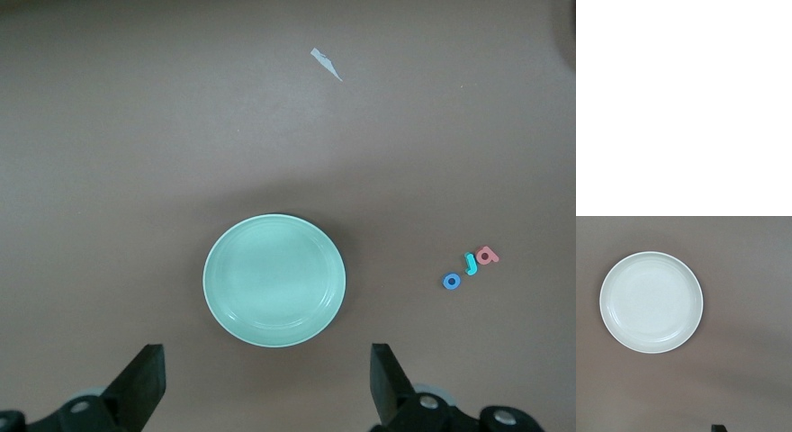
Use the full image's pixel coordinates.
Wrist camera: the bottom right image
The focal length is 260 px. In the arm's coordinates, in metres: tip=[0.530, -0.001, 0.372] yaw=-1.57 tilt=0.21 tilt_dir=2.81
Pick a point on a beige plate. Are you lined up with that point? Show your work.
Beige plate: pixel (651, 302)
Where the gripper would land: (660, 308)
Offset right in the image ≈ -0.018 m
Offset up in the image ≈ 0.012 m
Image right, in the arm's axes = (cos(yaw), sin(yaw)) = (cos(-1.57), sin(-1.57)) = (0.001, -1.000)
Image up, in the arm's axes = (-sin(yaw), cos(yaw)) = (1.000, 0.001)
Move = offset right × image right + offset up × image up = -0.018 × (0.001, -1.000) + 0.012 × (1.000, 0.001) = (0.012, 0.018) m
Goal = tip + move = (0.530, -0.001) + (0.012, 0.018) = (0.542, 0.017) m
Distance to move = √(0.012² + 0.018²) = 0.022 m
Lined up (within 0.02 m)? 0.022 ≥ 0.02, so no
